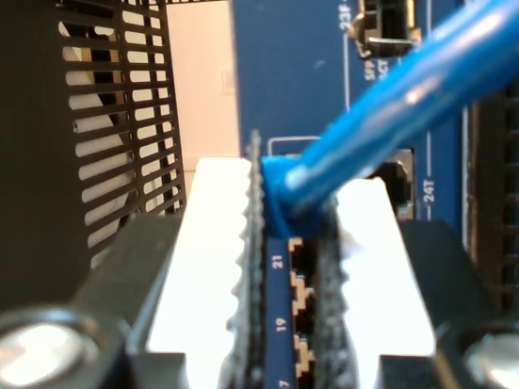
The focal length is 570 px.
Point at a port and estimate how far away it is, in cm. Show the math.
Position in the image: (386, 32)
Opposite edges: (357, 15), (415, 15)
Size in pixels = 415 - 357 = 58 px
Real size ≈ 1.1 cm
Depth = focal length × real size / size in pixels = 570 × 1.1 / 58 = 10.8 cm
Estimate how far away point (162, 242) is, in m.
0.09
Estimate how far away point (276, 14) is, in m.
0.11
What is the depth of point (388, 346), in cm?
6.6
